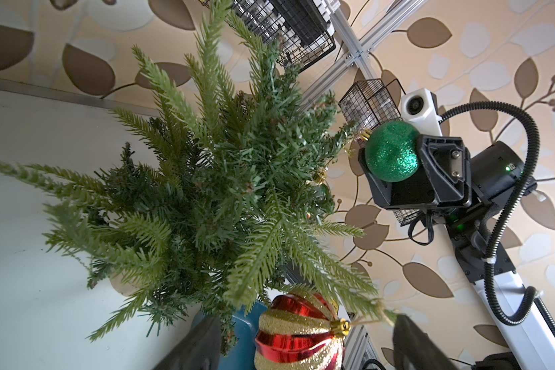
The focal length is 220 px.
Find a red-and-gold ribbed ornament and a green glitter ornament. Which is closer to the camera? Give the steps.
Red-and-gold ribbed ornament: at (300, 344), depth ≈ 15.7 cm
Green glitter ornament: at (392, 151), depth ≈ 22.9 cm
Depths: 15.7 < 22.9
Closer to the camera: red-and-gold ribbed ornament
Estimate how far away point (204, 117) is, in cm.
17.5
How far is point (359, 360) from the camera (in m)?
0.70
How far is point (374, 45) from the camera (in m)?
0.69
